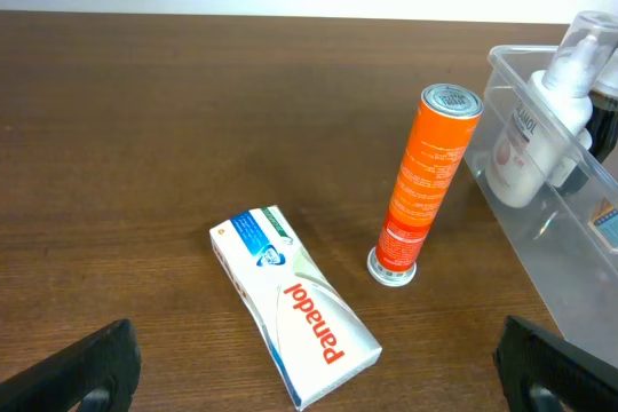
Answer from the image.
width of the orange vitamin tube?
1.0 inches.
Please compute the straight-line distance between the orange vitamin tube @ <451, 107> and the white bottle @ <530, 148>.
5.7 inches.
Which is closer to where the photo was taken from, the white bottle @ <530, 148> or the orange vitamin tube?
The orange vitamin tube.
